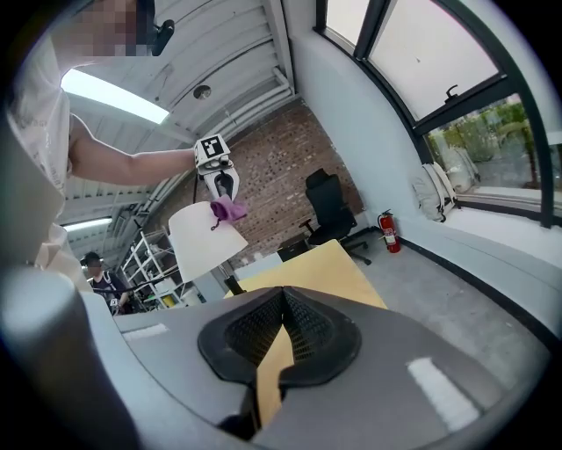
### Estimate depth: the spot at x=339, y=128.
141.2 cm from the camera.

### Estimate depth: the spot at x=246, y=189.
216.4 cm from the camera.

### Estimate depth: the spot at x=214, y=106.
154.8 cm from the camera.

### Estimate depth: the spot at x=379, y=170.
112.2 cm from the camera.

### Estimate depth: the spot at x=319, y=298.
7.9 cm from the camera.

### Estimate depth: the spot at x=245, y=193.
217.9 cm from the camera.

